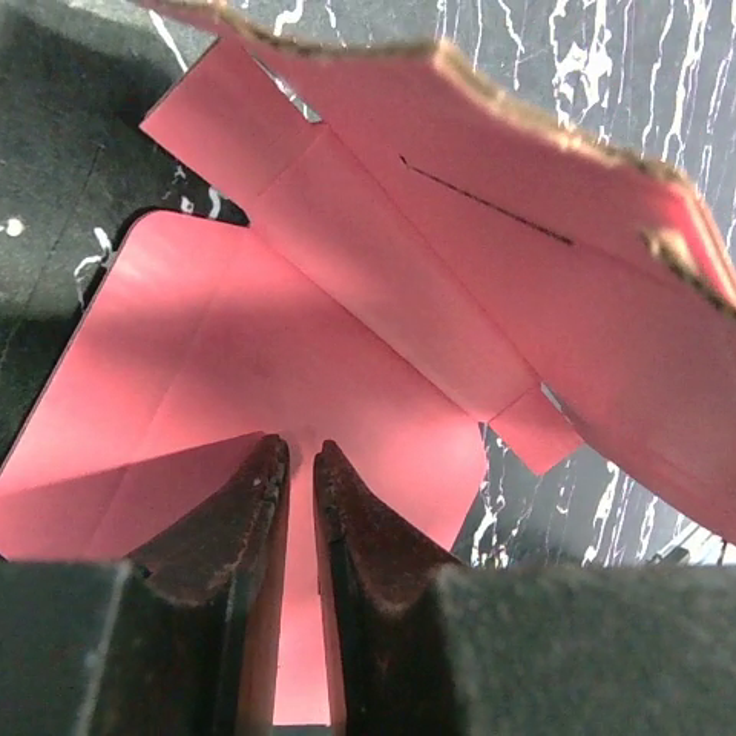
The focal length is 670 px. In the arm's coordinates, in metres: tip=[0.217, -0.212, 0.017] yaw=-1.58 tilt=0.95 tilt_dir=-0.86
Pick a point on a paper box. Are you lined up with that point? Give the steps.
Paper box: pixel (238, 353)
Where the gripper would land if lowered vertically: (288, 450)
Offset right in the image ≈ -0.013 m
Offset up in the image ≈ 0.025 m
Image right, in the arm's axes = (cos(yaw), sin(yaw)) = (cos(-1.58), sin(-1.58)) = (-0.009, -1.000)
Image up, in the arm's axes = (-sin(yaw), cos(yaw)) = (1.000, -0.009)
Move = offset right × image right + offset up × image up = -0.013 × (-0.009, -1.000) + 0.025 × (1.000, -0.009) = (0.025, 0.013) m
Goal = tip + move = (0.217, -0.212) + (0.025, 0.013) = (0.242, -0.199) m
Distance to move = √(0.025² + 0.013²) = 0.028 m
Lined up (within 0.02 m)? 0.028 ≥ 0.02, so no
